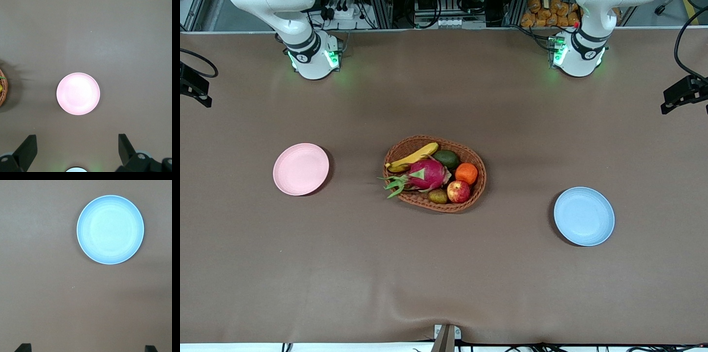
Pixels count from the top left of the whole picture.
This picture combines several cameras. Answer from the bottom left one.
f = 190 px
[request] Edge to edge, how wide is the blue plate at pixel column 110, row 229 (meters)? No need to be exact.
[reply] 0.20 m
